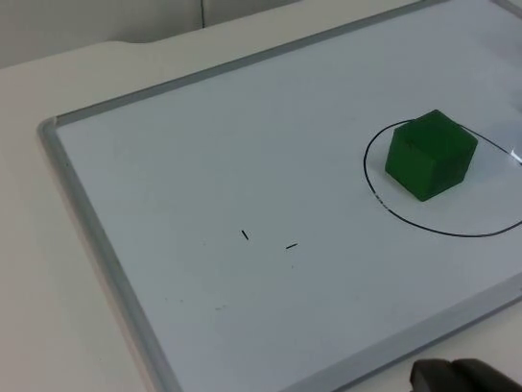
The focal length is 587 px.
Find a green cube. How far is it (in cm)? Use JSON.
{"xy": [429, 153], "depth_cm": 48.6}
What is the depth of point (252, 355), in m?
0.43
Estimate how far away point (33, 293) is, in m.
0.47
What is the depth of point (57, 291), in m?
0.47
